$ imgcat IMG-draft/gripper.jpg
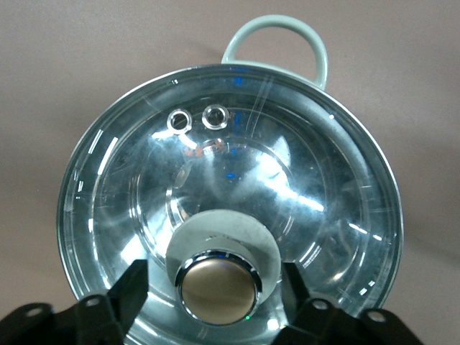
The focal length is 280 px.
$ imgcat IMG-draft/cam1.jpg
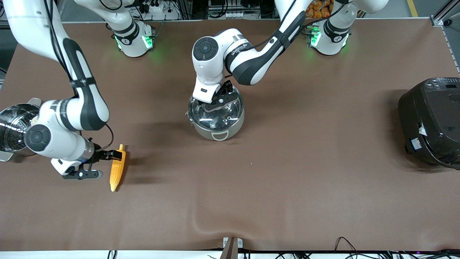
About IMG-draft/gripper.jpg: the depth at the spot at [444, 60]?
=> Somewhere near 29.1 centimeters.
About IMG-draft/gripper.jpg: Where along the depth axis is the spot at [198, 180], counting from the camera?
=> About 20.1 centimeters from the camera.
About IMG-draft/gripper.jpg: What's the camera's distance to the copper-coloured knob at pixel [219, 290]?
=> Depth: 13.7 centimeters.
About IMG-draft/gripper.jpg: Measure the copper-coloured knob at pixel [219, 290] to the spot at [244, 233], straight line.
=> I get 3.2 centimeters.
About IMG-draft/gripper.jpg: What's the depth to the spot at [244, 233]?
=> Depth: 15.3 centimeters.
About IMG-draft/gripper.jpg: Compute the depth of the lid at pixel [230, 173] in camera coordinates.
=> It's roughly 20.0 centimeters from the lens.
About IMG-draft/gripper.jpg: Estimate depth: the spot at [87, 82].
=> It's 30.8 centimeters away.
